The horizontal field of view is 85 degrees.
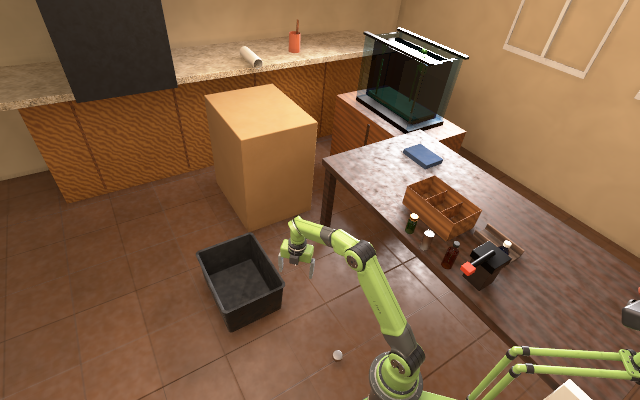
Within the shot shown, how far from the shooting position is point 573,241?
1.90m

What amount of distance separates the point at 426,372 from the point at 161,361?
1.53 meters

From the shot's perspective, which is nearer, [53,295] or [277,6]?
[53,295]

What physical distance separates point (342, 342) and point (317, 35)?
3.03 metres

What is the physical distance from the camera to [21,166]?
3062 mm

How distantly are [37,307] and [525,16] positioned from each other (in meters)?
4.32

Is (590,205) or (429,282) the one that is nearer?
(429,282)

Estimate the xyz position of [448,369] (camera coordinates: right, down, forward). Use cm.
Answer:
(76.2, 100.5, 209.1)

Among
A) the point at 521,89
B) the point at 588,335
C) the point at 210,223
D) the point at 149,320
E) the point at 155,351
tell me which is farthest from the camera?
the point at 521,89

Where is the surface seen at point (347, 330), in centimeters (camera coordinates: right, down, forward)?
(17.4, 82.6, 223.1)

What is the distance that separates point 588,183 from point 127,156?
12.930 feet

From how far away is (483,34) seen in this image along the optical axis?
11.341 ft

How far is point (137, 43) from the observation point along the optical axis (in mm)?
2228

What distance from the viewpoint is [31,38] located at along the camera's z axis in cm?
260.4

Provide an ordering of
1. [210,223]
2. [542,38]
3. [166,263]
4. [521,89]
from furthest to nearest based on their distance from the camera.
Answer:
[521,89] → [542,38] → [210,223] → [166,263]

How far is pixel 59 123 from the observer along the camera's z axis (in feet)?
8.27

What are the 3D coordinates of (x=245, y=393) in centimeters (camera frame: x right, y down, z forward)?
(-40.3, 104.7, 190.9)

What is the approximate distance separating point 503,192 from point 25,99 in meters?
3.06

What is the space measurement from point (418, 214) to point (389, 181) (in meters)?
0.33

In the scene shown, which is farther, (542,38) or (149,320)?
(542,38)

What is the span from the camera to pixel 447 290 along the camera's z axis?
2522 mm

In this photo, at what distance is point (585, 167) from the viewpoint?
3.05 metres

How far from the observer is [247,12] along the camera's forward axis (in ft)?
10.88
